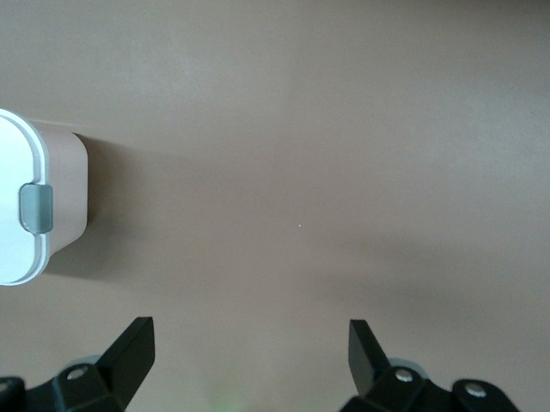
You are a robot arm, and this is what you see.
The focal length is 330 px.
1. In terms of depth, which comes first from the camera: the surface at 3,152 or the surface at 458,233?
The surface at 3,152, it seems.
2. Now find how far the surface at 140,216 is from the surface at 147,143. In m, please.
roughly 0.127 m
3. How far is the surface at 140,216 from me, looking through this camera (m)?
Depth: 0.579 m.
4. Is the gap between the camera and the surface at 468,176 smaller than 0.2 m?
Nope.
5. depth from camera for the surface at 147,143
In m, please.
Maybe 0.554 m.
6. Tell me how far into the scene the surface at 474,214 sits, measured from the camera. In m, please.
0.553 m from the camera.
